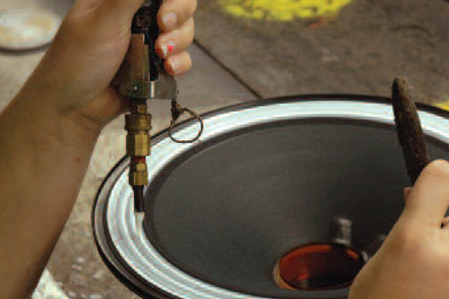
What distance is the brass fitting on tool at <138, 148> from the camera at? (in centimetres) I'd estimate 93.9 centimetres.
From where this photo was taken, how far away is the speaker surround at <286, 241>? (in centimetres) It's about 101.4 centimetres away.
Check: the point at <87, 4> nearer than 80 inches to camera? yes
